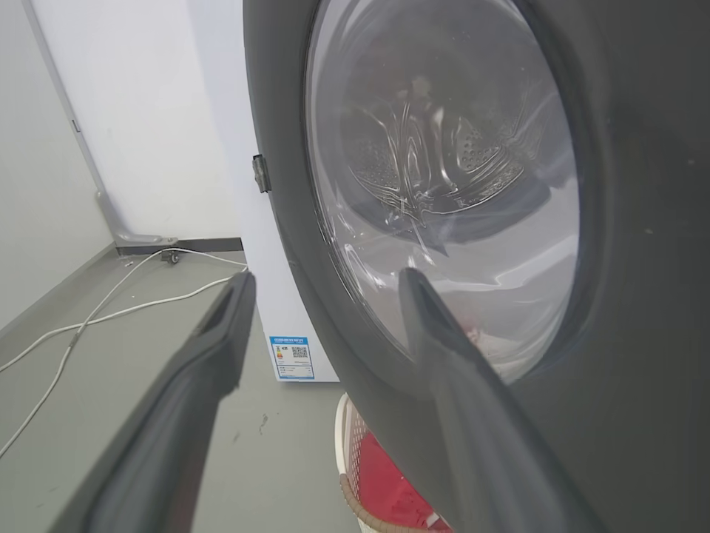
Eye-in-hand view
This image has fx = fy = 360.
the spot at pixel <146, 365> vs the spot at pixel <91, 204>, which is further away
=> The spot at pixel <91, 204>
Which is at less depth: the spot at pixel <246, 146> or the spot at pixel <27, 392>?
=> The spot at pixel <246, 146>
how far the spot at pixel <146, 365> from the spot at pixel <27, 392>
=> 260 mm
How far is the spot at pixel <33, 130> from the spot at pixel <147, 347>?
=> 654 mm
